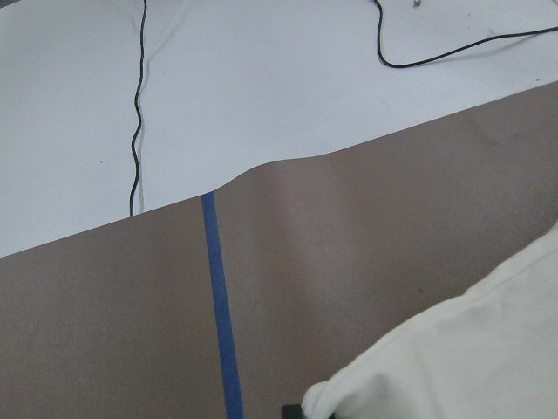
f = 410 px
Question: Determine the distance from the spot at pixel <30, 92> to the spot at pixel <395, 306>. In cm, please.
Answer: roughly 65.6 centimeters

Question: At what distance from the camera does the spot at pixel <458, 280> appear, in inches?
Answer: roughly 9.3 inches

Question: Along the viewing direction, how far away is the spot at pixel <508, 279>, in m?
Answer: roughly 0.217 meters

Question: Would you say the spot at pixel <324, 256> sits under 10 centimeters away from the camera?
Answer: no

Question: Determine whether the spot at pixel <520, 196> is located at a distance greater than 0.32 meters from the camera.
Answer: no

